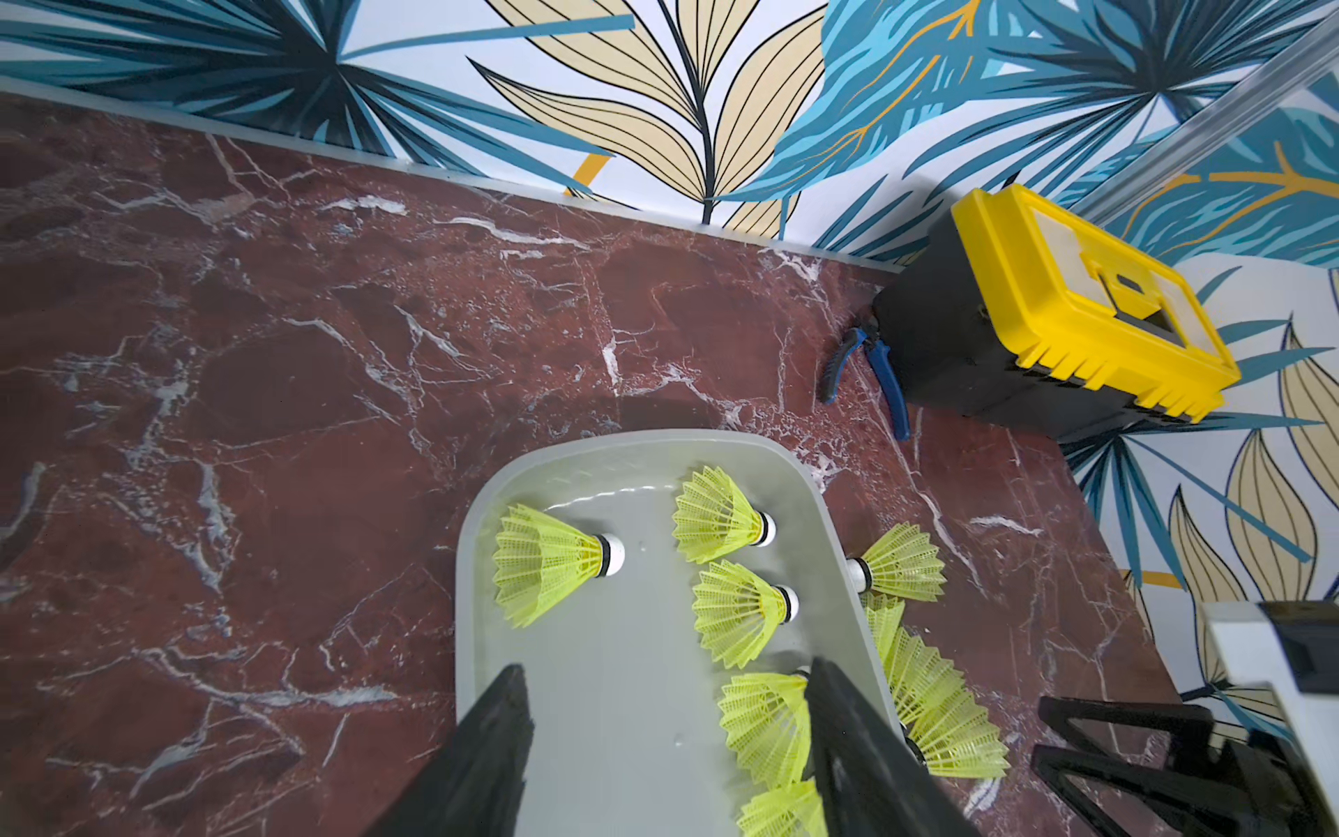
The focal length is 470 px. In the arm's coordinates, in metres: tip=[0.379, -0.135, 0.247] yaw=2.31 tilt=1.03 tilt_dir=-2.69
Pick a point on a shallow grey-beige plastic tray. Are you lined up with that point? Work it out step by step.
Shallow grey-beige plastic tray: at (630, 768)
Going straight down, the gripper lands at: (500, 688)
Gap right in the image ≈ 0.083 m
Gap up in the image ≈ -0.041 m
Image right, in the arm's axes = (cos(yaw), sin(yaw)) = (cos(2.31), sin(2.31)) = (-0.674, 0.739)
Image up, in the arm's axes = (-sin(yaw), cos(yaw)) = (-0.739, -0.674)
Move = gap right * image right + gap up * image up = 0.083 * (-0.674, 0.739) + (-0.041) * (-0.739, -0.674) = (-0.026, 0.089) m
New position = tip + move = (0.379, -0.135) + (-0.026, 0.089) = (0.353, -0.046) m
Distance to move = sqrt((-0.026)^2 + 0.089^2) = 0.093 m
Lined up (within 0.02 m)? 0.093 >= 0.02, so no
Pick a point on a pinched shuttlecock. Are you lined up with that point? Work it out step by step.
Pinched shuttlecock: at (741, 605)
Going straight down, the gripper lands at: (500, 688)
Gap right in the image ≈ 0.152 m
Gap up in the image ≈ 0.048 m
Image right, in the arm's axes = (cos(yaw), sin(yaw)) = (cos(2.31), sin(2.31)) = (-0.674, 0.739)
Image up, in the arm's axes = (-sin(yaw), cos(yaw)) = (-0.739, -0.674)
Move = gap right * image right + gap up * image up = 0.152 * (-0.674, 0.739) + 0.048 * (-0.739, -0.674) = (-0.138, 0.080) m
New position = tip + move = (0.379, -0.135) + (-0.138, 0.080) = (0.241, -0.055) m
Distance to move = sqrt((-0.138)^2 + 0.080^2) = 0.160 m
Lined up (within 0.02 m)? 0.160 >= 0.02, so no
